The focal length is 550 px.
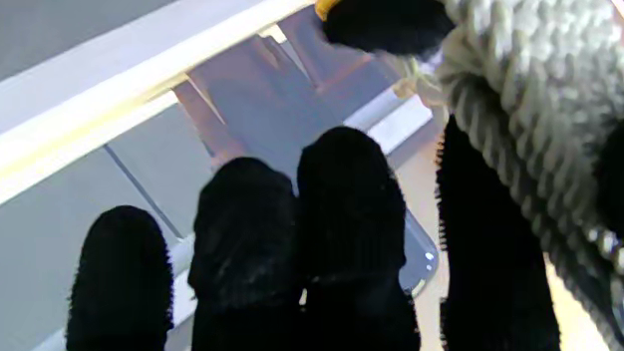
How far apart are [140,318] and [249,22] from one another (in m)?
0.40

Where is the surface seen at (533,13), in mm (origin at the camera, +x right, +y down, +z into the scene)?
(33, -24, 81)

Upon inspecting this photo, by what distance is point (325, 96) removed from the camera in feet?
1.56

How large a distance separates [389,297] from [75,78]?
366 mm

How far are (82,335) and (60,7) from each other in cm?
38.0

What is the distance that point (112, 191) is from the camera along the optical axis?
39.0 centimetres

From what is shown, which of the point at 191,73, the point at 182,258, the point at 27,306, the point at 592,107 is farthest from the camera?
the point at 191,73

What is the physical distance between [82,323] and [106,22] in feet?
1.22

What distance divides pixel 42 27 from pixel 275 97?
174 mm

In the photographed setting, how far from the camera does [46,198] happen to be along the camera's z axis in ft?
1.23

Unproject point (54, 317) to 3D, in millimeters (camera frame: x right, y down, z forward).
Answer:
(-163, 91, 353)

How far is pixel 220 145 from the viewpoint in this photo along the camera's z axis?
0.43m

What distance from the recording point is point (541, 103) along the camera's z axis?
8.6 cm

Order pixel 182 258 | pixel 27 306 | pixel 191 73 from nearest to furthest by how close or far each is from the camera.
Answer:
pixel 27 306 < pixel 182 258 < pixel 191 73

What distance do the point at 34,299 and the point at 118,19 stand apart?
0.700 ft

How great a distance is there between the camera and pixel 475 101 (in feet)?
0.32

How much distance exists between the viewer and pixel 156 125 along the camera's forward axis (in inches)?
16.37

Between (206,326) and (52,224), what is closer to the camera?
(206,326)

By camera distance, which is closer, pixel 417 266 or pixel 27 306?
pixel 27 306

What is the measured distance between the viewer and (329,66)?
0.49m

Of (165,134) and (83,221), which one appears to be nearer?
(83,221)

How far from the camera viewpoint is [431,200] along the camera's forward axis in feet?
1.60

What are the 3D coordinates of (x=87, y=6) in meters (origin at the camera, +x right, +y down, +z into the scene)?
(-0.165, -0.124, 0.428)
